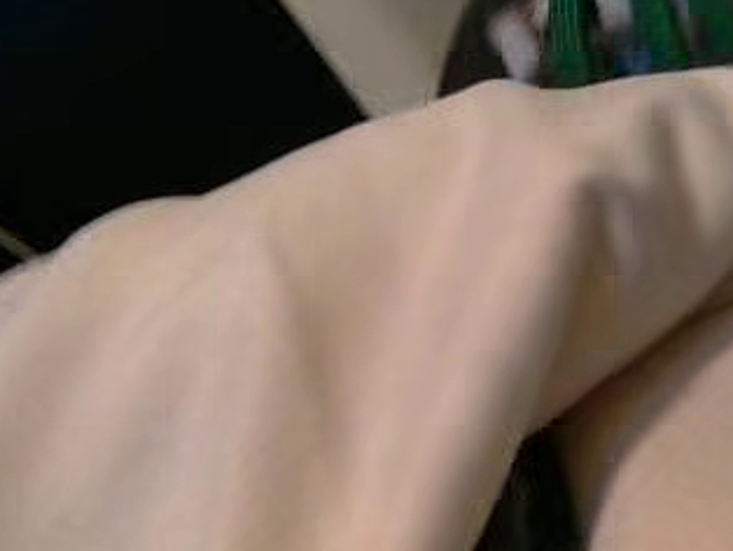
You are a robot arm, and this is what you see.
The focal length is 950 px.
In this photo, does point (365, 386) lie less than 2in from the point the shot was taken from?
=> no
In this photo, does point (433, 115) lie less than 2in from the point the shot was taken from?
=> no
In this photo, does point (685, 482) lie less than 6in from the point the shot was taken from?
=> yes
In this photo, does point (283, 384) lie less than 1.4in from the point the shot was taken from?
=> no
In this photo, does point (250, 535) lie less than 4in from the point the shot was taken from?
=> yes
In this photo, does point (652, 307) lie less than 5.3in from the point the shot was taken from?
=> yes
